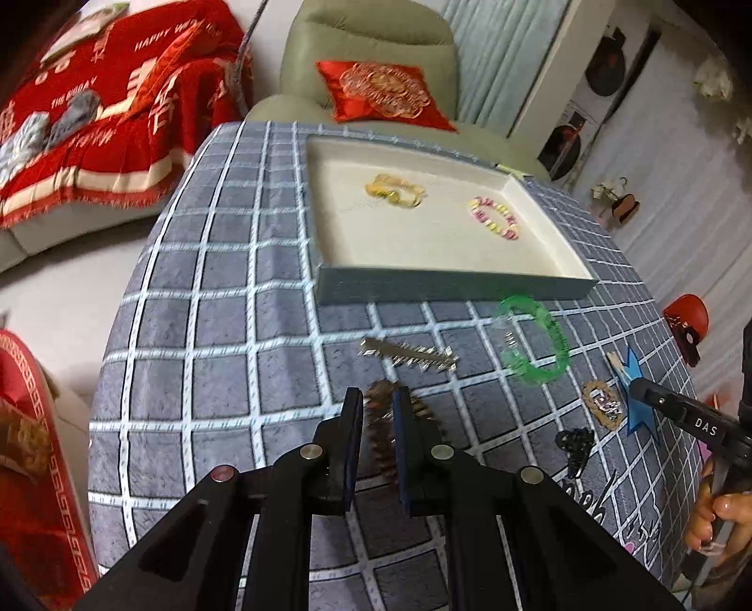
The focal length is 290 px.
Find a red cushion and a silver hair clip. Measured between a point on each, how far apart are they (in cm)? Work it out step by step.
Red cushion: pixel (387, 92), depth ≈ 70.8 cm
Silver hair clip: pixel (411, 355), depth ≈ 17.4 cm
Gap in the image plane ≈ 74.6 cm
Depth gap = 70.8 - 17.4 = 53.4 cm
Straight-line distance = sqrt(gap in the image plane^2 + depth gap^2) = sqrt(74.6^2 + 53.4^2) = 91.7 cm
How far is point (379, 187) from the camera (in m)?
0.262
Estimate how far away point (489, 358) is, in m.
0.191
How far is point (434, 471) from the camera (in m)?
0.071
